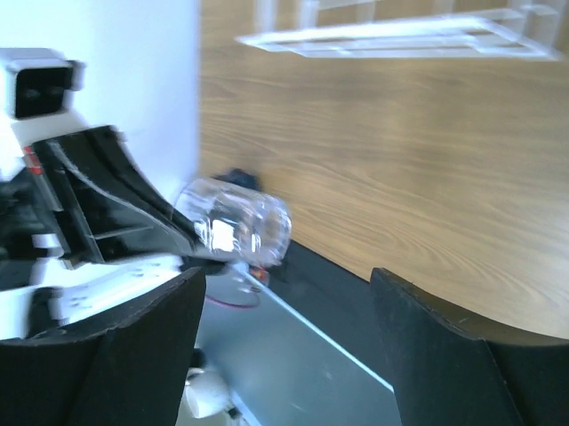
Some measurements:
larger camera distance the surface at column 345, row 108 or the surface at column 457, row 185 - the surface at column 345, row 108
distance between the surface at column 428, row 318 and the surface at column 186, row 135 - 813 millimeters
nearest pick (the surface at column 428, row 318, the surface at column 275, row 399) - the surface at column 428, row 318
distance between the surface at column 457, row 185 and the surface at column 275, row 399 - 565 millimeters
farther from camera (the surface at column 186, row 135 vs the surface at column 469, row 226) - the surface at column 186, row 135
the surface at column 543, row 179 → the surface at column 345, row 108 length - 233 millimeters
